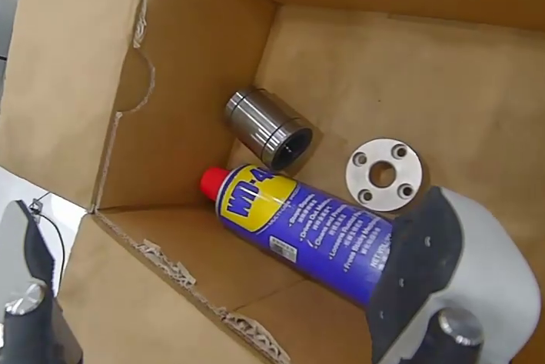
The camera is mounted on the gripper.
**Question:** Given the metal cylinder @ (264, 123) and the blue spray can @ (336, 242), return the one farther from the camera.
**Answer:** the metal cylinder

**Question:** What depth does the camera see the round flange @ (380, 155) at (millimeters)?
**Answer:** approx. 281 millimeters

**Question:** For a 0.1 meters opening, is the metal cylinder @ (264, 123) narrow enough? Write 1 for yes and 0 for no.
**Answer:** 1

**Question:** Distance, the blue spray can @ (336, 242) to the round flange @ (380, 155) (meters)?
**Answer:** approx. 0.078 meters

